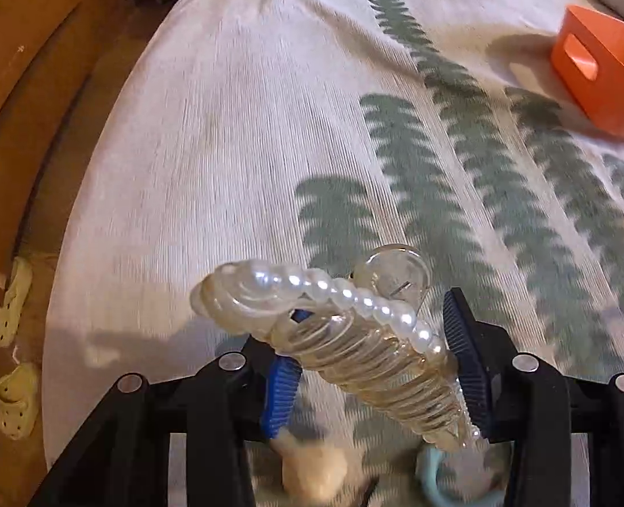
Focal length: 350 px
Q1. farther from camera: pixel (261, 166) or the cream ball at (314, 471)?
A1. pixel (261, 166)

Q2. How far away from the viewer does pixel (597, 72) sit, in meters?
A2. 0.192

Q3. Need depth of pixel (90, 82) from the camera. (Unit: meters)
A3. 0.959

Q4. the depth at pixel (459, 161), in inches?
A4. 9.4

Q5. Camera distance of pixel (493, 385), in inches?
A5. 2.7

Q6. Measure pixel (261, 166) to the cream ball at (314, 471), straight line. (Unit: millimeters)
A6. 186

